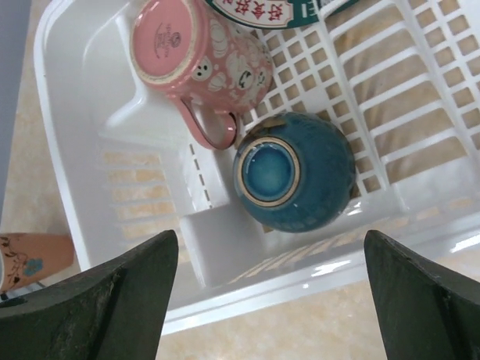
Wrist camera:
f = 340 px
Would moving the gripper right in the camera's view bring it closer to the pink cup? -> no
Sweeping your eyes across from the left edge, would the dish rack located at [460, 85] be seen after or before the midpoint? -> after
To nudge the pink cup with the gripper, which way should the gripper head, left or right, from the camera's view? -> left
